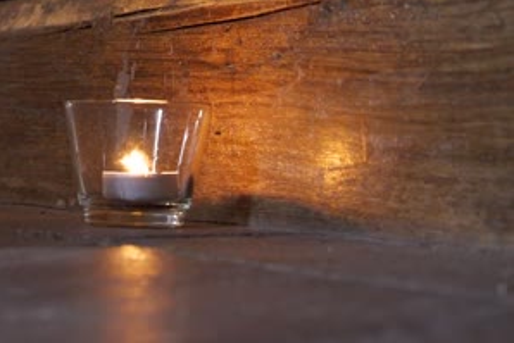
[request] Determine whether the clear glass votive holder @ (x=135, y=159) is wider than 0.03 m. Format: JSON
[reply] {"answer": true}
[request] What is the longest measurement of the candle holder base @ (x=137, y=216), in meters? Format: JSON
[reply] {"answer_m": 0.050}
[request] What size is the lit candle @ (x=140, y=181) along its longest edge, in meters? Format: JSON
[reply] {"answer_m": 0.039}
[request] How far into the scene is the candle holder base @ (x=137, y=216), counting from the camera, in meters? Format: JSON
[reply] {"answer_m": 0.982}
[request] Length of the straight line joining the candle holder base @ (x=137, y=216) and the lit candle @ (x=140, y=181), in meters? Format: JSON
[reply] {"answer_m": 0.023}
